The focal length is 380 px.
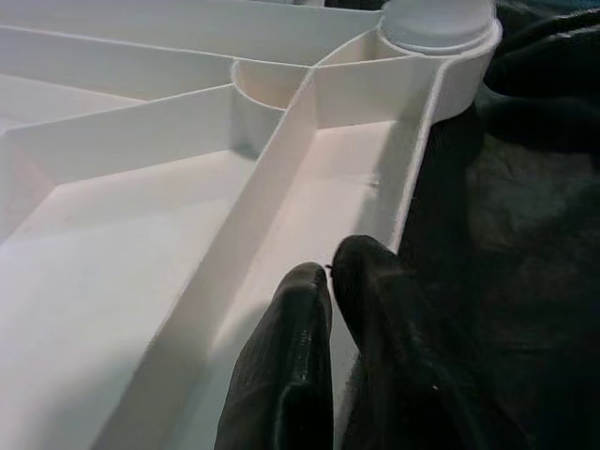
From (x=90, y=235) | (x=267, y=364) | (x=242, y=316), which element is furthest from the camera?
(x=90, y=235)

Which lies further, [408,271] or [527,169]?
[527,169]

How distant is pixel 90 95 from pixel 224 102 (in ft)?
0.380

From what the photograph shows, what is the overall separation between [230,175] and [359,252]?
0.120 metres

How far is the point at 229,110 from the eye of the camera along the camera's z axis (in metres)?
0.193

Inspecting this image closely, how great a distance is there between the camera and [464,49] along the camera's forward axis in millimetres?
184

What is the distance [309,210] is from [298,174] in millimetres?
25

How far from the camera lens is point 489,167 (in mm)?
182

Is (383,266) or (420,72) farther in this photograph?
(420,72)

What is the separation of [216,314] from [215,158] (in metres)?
0.097

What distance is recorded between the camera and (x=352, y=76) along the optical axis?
18.7cm

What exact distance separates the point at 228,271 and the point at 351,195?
0.226 feet

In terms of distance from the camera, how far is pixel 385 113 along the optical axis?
19.7 centimetres

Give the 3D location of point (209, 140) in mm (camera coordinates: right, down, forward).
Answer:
(-50, -44, 199)

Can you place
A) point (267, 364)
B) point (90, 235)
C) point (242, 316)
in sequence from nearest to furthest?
point (267, 364), point (242, 316), point (90, 235)

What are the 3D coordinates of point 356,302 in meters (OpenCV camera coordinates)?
(0.012, 0.017, 0.084)

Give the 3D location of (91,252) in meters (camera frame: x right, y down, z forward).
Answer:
(-0.101, 0.013, 0.180)

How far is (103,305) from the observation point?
0.148 metres

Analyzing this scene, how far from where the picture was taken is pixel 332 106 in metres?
0.199

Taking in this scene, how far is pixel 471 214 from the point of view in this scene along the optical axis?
0.534 feet

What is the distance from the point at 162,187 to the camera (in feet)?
0.642

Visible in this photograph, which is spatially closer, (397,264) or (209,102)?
(397,264)
